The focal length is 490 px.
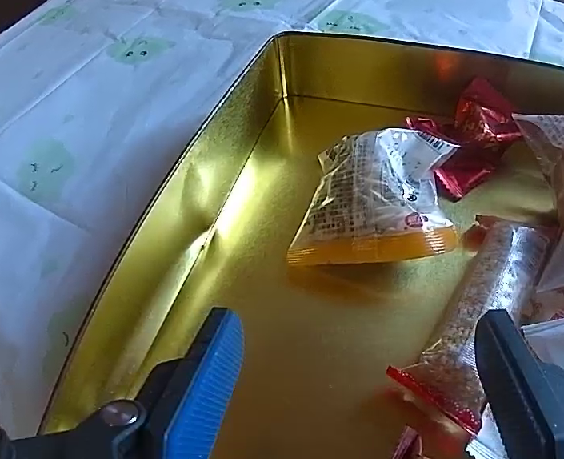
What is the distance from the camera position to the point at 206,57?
0.381m

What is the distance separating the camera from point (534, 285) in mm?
194

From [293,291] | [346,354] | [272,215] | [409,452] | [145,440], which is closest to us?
[145,440]

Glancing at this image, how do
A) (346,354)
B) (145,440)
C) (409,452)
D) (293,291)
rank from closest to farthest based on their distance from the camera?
(145,440), (409,452), (346,354), (293,291)

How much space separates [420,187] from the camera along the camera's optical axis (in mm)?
234

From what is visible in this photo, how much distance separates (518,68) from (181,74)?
0.822 feet

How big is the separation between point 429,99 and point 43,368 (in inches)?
10.88

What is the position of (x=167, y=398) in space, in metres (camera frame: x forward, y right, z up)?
(0.087, -0.022, -0.032)

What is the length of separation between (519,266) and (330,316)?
89mm

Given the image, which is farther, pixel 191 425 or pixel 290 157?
pixel 290 157

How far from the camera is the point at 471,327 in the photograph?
18.4 centimetres

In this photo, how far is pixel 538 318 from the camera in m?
0.189

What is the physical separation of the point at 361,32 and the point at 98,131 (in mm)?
225

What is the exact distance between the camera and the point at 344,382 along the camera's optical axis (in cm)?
20.5

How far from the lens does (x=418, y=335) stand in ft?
0.701

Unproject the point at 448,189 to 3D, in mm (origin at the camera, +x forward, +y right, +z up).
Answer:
(258, 91, 21)

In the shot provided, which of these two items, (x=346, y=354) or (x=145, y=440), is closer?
(x=145, y=440)

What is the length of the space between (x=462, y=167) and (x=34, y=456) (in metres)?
0.250

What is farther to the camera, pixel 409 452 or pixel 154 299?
pixel 154 299

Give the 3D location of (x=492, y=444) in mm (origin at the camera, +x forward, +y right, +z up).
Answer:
(165, 78, -86)

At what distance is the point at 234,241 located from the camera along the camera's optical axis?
10.20 inches

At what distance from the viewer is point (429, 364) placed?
181 millimetres

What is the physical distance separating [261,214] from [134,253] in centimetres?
8.5
